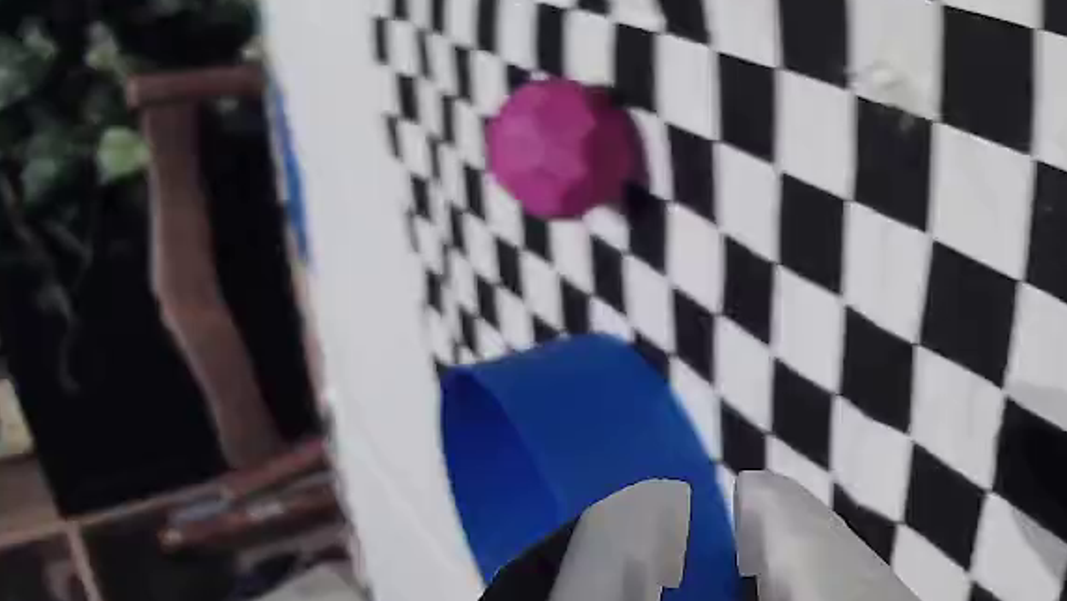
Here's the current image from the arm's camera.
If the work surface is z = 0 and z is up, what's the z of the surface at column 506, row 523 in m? Its height is 0.02 metres.
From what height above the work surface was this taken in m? The camera is at 0.12 metres.
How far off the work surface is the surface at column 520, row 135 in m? It's 0.03 metres up.
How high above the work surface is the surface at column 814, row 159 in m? Its height is 0.00 metres.
